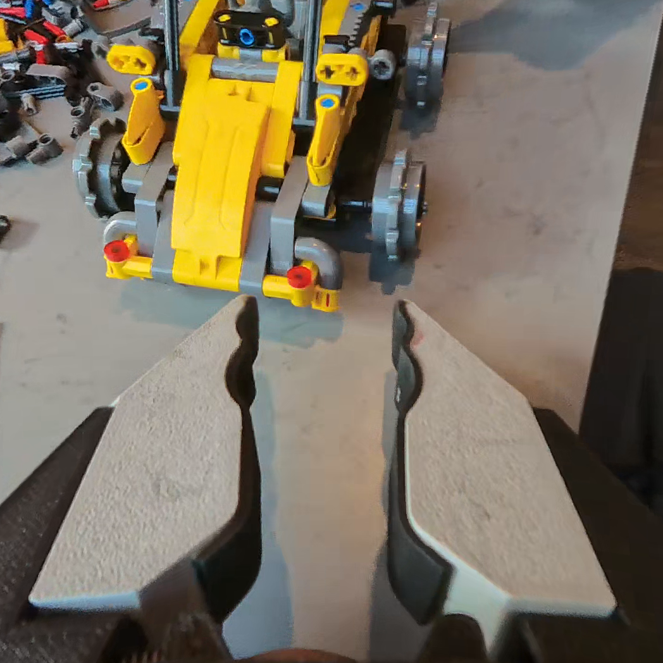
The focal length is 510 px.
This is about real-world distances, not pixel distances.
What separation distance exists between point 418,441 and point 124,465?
48 mm

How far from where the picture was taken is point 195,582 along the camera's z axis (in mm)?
65

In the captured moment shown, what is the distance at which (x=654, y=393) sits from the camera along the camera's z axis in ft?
0.897

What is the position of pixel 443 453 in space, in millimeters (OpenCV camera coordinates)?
(18, 20, 83)

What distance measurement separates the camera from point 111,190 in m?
0.186

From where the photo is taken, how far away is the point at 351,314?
190 mm

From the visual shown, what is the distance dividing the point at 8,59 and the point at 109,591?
0.299 meters

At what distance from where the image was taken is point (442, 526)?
71 mm

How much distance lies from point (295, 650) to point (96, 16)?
32.2cm

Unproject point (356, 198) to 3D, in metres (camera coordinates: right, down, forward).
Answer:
(0.009, -0.048, 0.189)

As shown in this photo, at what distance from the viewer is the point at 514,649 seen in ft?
0.202

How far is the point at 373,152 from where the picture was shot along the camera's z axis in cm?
20.0

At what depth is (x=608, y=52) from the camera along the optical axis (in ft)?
0.804

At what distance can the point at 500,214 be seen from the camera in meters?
0.206

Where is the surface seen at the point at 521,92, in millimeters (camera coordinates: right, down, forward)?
(87, -108, 237)
